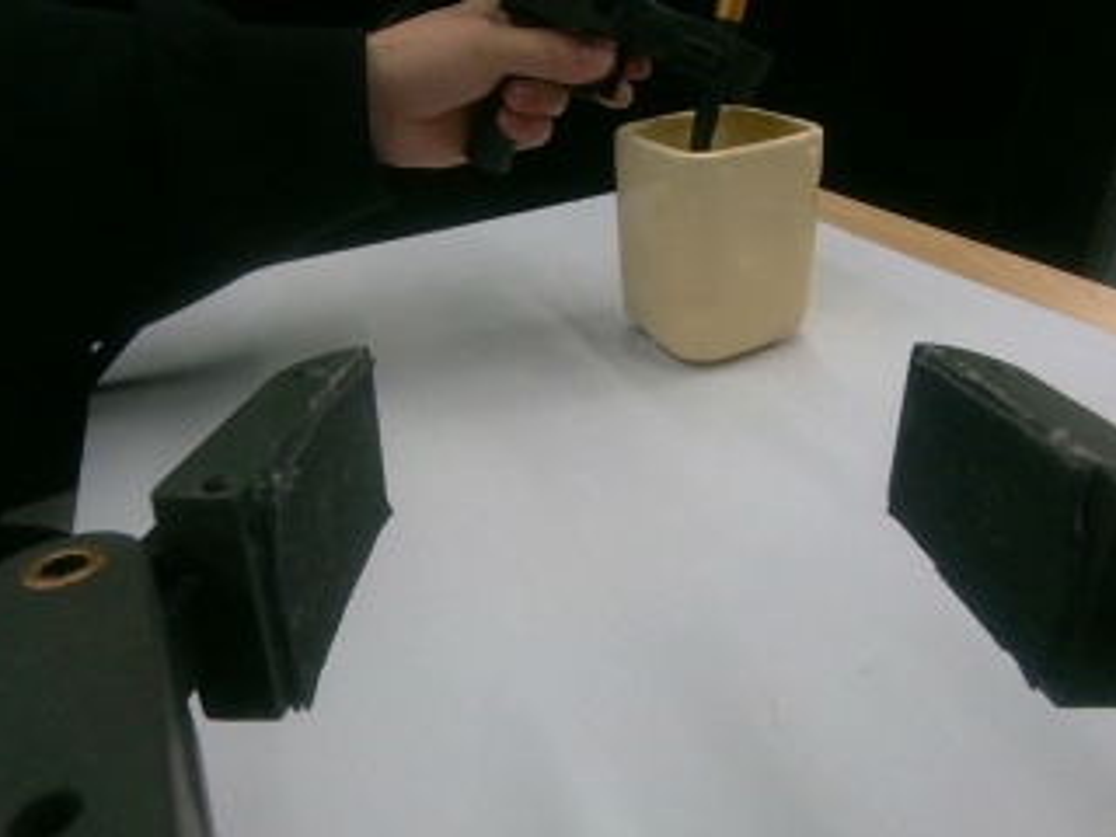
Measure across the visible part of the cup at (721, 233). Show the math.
True size ~ 9.8 cm
Edges: (619, 233), (814, 233)
Size in the image = 814 - 619 = 195 px
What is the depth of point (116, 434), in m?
0.39
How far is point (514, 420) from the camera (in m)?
0.37
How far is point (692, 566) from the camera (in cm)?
27.6
